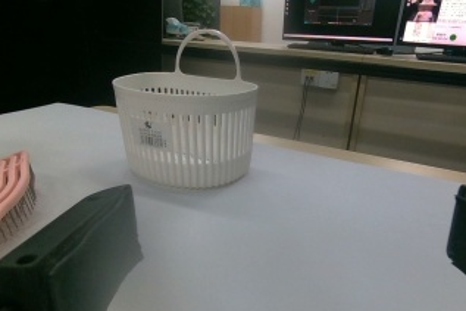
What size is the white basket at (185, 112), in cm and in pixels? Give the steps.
Real size ≈ 14.3 cm
Edges: (120, 124), (255, 99)
Size in pixels = sqrt((255 - 120)^2 + (124 - 99)^2) = 137 px
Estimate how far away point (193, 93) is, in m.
0.40
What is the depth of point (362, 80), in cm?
142.3
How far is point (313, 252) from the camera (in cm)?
25.3
